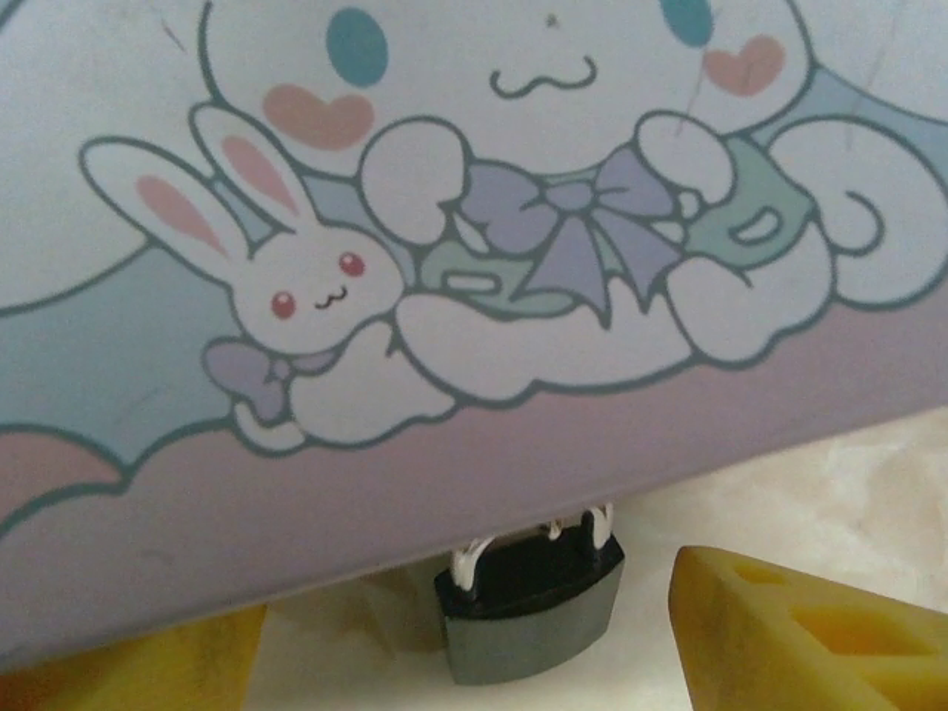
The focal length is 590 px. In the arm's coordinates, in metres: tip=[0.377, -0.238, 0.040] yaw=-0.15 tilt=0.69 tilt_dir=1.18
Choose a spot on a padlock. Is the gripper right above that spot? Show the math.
Padlock: at (529, 605)
Where the gripper would land: (469, 573)
Offset right in the image ~ 0.009 m
Offset up in the image ~ -0.005 m
Image right, in the arm's axes = (cos(yaw), sin(yaw)) = (cos(-0.15), sin(-0.15)) = (0.989, -0.149)
Image up, in the arm's axes = (-sin(yaw), cos(yaw)) = (0.149, 0.989)
Move = offset right * image right + offset up * image up = 0.009 * (0.989, -0.149) + (-0.005) * (0.149, 0.989) = (0.008, -0.006) m
Target = tip + move = (0.377, -0.238) + (0.008, -0.006) = (0.385, -0.244) m
Length of the move = sqrt(0.008**2 + (-0.006)**2) = 0.010 m
Lined up (within 0.02 m)? 0.010 < 0.02, so yes
